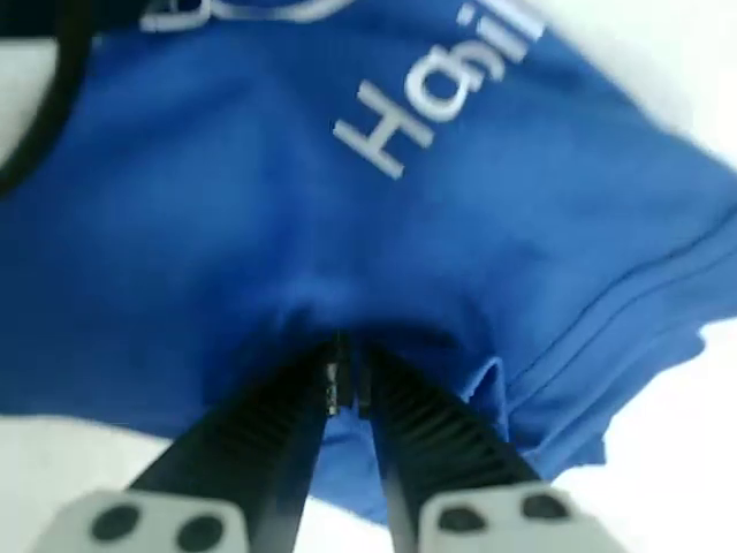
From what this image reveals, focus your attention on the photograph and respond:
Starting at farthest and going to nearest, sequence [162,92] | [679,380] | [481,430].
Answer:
1. [679,380]
2. [162,92]
3. [481,430]

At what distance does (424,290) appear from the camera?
13.6 cm

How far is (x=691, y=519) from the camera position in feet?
0.626

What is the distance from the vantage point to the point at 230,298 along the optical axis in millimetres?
136

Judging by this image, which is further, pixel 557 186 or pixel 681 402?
pixel 681 402

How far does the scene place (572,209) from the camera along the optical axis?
130mm

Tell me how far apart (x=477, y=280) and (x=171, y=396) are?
8.7 cm

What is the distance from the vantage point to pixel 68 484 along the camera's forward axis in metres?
0.184

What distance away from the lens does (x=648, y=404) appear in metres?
0.175

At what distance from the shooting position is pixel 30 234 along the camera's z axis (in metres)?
0.128

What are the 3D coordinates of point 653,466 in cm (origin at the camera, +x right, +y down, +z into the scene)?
(10.2, 6.8, 18.3)

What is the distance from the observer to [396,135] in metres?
0.126

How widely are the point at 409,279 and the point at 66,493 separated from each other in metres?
0.148

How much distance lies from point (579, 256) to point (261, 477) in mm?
95

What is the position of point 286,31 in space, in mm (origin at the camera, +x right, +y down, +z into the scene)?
(-18, -55, 121)

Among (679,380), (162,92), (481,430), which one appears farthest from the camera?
(679,380)

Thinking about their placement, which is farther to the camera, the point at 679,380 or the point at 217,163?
the point at 679,380

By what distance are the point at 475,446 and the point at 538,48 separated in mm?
93

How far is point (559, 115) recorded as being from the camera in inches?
4.89

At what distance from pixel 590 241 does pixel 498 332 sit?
0.107ft

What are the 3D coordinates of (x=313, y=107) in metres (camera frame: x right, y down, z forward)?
(-0.012, -0.039, 0.124)

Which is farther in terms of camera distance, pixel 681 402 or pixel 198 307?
pixel 681 402

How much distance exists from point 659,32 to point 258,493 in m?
0.148
